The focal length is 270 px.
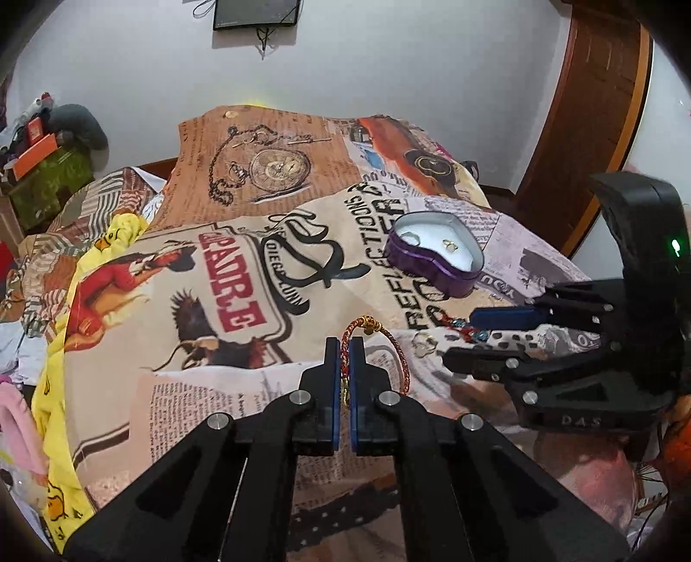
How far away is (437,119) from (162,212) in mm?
1611

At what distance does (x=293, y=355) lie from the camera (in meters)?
0.19

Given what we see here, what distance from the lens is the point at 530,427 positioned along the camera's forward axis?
83 mm

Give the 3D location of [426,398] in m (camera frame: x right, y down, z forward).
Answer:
(0.051, 0.076, 0.151)

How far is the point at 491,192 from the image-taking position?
1.93 metres

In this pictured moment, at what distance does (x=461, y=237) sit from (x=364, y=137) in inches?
22.47

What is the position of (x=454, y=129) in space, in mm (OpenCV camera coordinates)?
(723, -995, 1463)

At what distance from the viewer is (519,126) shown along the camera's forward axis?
147.9 cm

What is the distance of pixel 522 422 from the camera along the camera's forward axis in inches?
3.44

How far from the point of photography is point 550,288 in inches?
6.32

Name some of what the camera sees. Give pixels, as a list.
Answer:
- red-and-gold braided bracelet (380, 346)

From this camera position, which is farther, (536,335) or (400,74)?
(400,74)

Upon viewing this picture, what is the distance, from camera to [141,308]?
18.3 centimetres

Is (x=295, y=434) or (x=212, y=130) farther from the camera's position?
(x=212, y=130)

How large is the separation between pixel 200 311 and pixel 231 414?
0.09 m

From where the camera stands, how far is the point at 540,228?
5.459 feet

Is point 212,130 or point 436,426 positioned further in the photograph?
point 212,130

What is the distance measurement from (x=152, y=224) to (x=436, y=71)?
1604 millimetres
